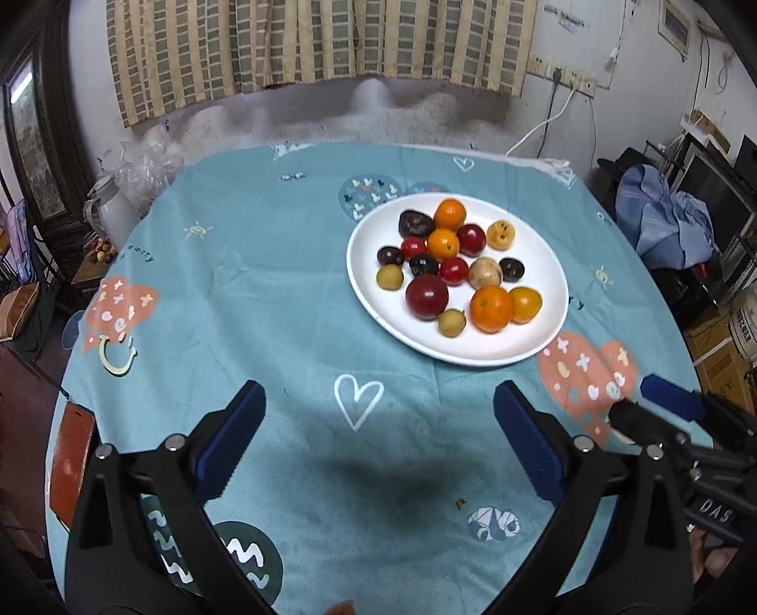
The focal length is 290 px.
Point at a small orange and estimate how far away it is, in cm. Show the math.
Pixel: (490, 306)
Edge pixels: (491, 285), (491, 333)
Span in the image = 333 - 285 = 48 px
Physical span ≈ 4.5 cm
Distance from the camera = focal length × physical span / span in the image = 290 × 4.5 / 48 = 27.2 cm
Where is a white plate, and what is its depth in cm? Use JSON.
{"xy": [477, 349], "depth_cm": 26.6}
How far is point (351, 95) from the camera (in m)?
0.81
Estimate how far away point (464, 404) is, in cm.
23.9
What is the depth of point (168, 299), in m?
0.29
